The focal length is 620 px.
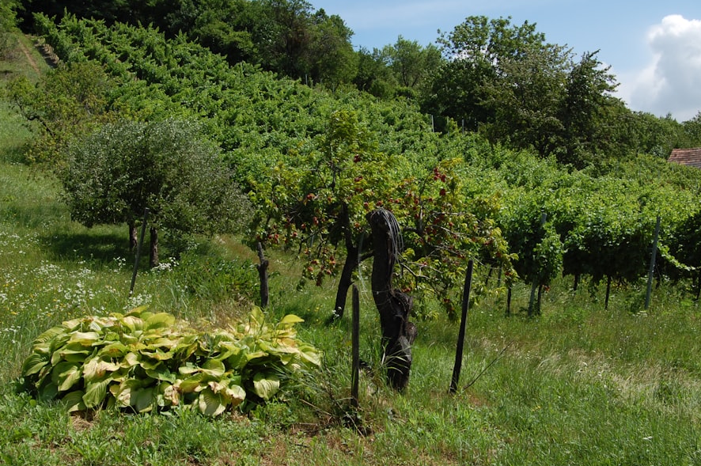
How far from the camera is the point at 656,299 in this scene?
11.7 m

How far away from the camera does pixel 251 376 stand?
5.43 m

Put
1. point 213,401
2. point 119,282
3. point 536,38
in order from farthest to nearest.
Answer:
point 536,38 → point 119,282 → point 213,401

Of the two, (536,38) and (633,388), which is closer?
(633,388)

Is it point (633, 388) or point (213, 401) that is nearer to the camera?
point (213, 401)

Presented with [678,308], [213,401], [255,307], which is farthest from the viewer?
[678,308]

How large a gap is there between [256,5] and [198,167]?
1735 inches

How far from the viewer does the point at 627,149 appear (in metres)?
31.8

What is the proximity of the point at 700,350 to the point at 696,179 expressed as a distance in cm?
2561

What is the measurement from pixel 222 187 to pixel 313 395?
7525 millimetres

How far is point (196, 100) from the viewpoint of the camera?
96.6 feet

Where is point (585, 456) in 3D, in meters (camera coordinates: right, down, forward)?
(1.72, 1.63, 4.57)

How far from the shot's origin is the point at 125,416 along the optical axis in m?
4.96

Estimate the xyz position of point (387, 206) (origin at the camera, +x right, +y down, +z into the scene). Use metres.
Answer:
(0.51, -0.37, 8.62)

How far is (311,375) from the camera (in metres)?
5.22

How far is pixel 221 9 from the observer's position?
170 ft

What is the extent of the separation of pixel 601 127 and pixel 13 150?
26.0m

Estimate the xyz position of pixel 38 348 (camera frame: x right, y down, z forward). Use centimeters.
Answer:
(-273, 101, 537)

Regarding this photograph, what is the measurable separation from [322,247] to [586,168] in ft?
73.2

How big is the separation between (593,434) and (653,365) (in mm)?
3248

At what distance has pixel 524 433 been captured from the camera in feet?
16.4

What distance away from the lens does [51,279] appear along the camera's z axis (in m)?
8.65
